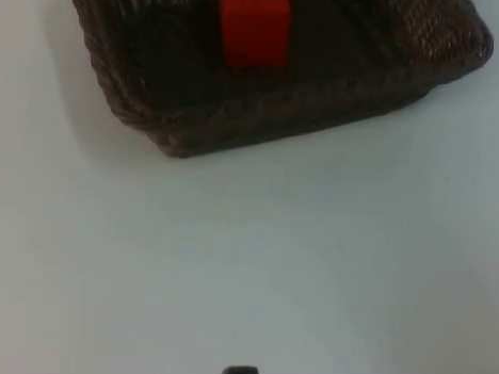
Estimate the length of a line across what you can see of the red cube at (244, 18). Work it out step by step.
True size: about 5.2 cm
Endpoints: (220, 18), (289, 18)
Size in the image = 289 - 220 = 69 px
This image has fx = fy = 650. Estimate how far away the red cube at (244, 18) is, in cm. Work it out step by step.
Distance = focal length * true size / size in the image = 650 * 5.2 / 69 = 49.0 cm
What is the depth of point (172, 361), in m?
0.417
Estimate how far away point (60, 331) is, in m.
0.419
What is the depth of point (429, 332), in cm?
44.6
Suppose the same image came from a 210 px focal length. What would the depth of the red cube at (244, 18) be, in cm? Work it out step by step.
Distance = focal length * true size / size in the image = 210 * 5.2 / 69 = 15.8 cm
